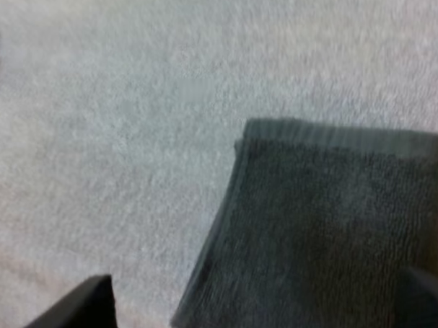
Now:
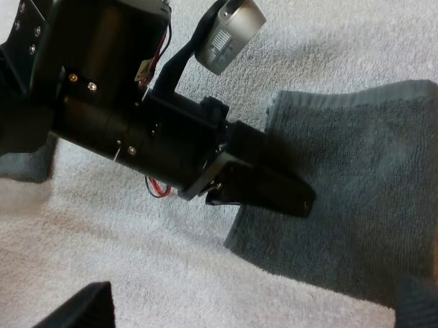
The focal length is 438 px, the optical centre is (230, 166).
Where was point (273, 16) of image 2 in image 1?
[265, 10]
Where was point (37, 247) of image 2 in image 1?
out of view
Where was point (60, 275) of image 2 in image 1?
out of view
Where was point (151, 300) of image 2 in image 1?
out of view
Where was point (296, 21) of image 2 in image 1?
[296, 21]
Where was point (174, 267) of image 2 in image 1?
out of view
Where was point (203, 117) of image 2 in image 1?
moved
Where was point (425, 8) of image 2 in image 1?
out of view
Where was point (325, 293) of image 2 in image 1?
out of view
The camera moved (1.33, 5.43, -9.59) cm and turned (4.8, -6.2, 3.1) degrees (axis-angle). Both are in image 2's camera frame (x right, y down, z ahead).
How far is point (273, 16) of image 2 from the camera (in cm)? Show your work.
Match in image 1: (265, 10)
Lens distortion: small
With the camera's turn undone = (265, 10) rotated by (-4.8, 6.2, -3.1) degrees = (304, 46)
Shift in x = 304 - 273 = 31 px
Pixels from centre = 304 - 230 = 74 px
Depth = (focal length · move right - pixels from centre · move ahead) / shift = (438 · 1.33 - 74 · (-9.59)) / 31 = (582.54 - (-709.66)) / 31 = 1292.2 / 31 = 41.7 cm
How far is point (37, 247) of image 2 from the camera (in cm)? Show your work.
Match in image 1: out of view, so can't triangulate
Depth by eye ≈ 49.5 cm
